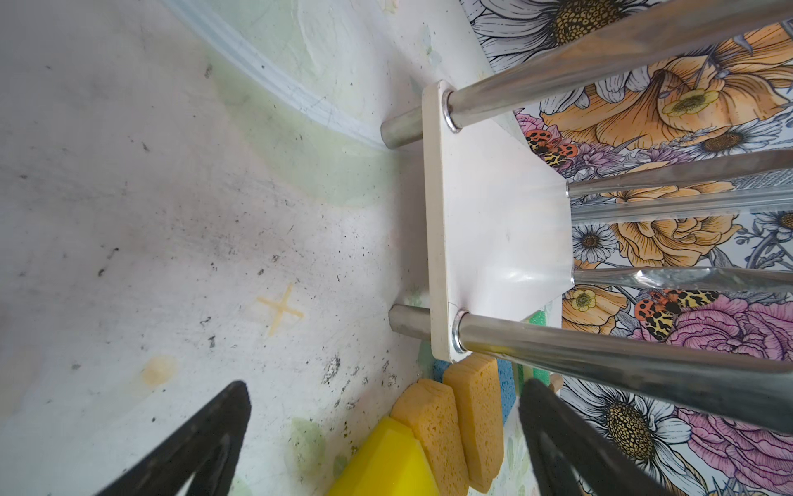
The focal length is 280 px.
(1) My camera shows the yellow sponge at 425,408; should I move up or down in this frame to point straight at it?
Solution: Down.
(2) Is the yellow sponge at 425,408 on the left or right of the gripper as seen in the photo?
Solution: Right.
(3) Tell me the distance from the camera to the yellow sponge at 425,408. Give it in cm.
Solution: 23.1cm.
